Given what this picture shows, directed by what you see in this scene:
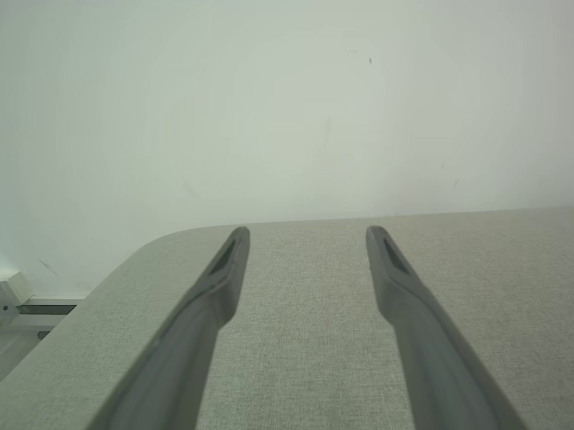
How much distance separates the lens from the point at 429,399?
6.0 cm

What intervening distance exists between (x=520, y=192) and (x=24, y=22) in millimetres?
1111

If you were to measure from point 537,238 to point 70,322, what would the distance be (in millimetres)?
603

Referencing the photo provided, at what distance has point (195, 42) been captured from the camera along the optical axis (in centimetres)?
57.8

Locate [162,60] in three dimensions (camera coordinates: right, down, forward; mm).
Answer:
(-248, -310, 599)

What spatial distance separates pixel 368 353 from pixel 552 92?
0.635 metres

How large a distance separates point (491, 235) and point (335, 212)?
0.340 metres

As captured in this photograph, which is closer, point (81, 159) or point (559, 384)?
point (559, 384)

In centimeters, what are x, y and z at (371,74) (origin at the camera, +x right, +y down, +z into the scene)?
(16.2, -26.9, 55.5)

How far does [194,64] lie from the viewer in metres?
0.594

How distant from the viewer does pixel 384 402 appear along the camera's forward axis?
20.4cm

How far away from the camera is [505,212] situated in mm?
449

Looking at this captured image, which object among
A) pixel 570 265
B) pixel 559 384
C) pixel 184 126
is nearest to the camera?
pixel 559 384

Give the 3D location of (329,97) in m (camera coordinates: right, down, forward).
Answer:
(0.084, -0.233, 0.582)

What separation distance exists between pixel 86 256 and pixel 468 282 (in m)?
0.922

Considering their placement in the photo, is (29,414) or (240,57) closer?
(29,414)

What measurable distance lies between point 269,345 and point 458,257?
0.245 m

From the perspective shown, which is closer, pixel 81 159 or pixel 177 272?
pixel 177 272

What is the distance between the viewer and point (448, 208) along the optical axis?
0.633 metres

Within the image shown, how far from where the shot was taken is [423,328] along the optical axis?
0.233 feet

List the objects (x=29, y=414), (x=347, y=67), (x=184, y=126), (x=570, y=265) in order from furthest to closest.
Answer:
(x=184, y=126)
(x=347, y=67)
(x=570, y=265)
(x=29, y=414)

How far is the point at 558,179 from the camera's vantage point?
1.905 feet

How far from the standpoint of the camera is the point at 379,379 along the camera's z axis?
0.219m
